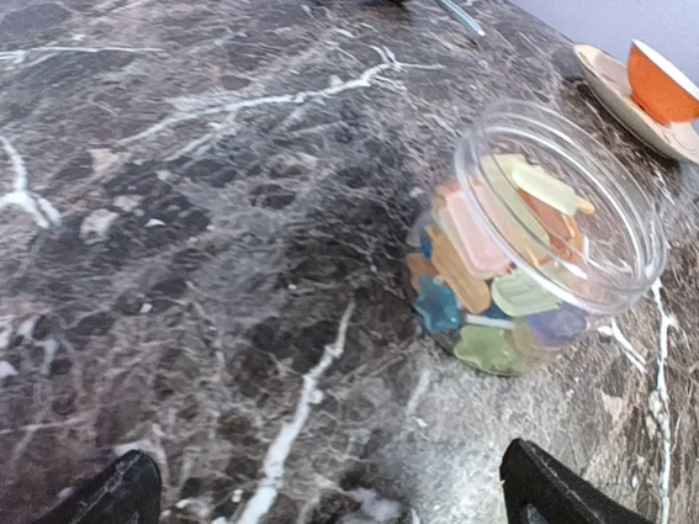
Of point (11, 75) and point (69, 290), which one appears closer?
point (69, 290)

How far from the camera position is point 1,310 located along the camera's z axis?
107 millimetres

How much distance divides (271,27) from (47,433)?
26.6 centimetres

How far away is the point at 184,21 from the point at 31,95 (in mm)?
117

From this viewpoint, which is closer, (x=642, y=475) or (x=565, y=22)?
(x=642, y=475)

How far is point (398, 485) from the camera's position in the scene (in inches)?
4.60

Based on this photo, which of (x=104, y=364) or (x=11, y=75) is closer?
(x=104, y=364)

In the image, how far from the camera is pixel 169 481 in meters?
0.099

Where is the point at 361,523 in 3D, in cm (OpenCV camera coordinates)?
(0.5, 7.6, 10.7)

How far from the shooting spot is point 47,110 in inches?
6.33

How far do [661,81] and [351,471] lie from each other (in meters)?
0.452

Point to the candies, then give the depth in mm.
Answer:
(501, 275), 118 mm

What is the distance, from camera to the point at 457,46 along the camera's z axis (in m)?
0.320

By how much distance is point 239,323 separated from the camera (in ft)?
0.436

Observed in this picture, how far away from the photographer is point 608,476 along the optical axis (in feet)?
0.441

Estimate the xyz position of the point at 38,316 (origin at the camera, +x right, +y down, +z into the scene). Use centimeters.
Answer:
(-10.1, 1.8, 11.1)

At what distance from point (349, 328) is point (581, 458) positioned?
0.106m

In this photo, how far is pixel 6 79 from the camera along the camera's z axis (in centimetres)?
16.6
